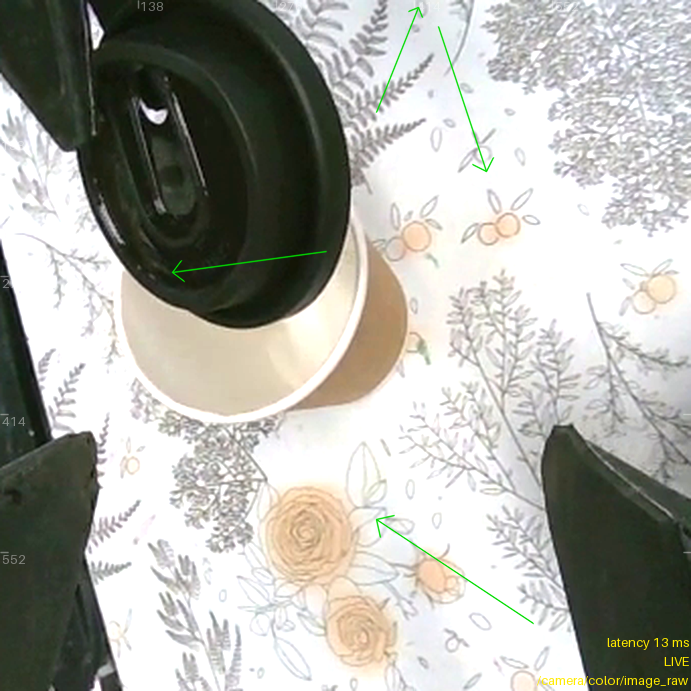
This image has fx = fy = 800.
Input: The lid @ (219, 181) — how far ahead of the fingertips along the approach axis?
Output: Measured along the approach axis, the fingertips are short of the lid @ (219, 181) by 6.9 centimetres.
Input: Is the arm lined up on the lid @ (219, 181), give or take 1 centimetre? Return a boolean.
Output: false
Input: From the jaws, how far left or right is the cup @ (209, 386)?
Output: For the fingers to line up with the cup @ (209, 386), the hand should shift 3.7 centimetres left.
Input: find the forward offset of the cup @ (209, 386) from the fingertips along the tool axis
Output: For the fingertips to be even with the cup @ (209, 386), the arm must advance 7.8 centimetres.
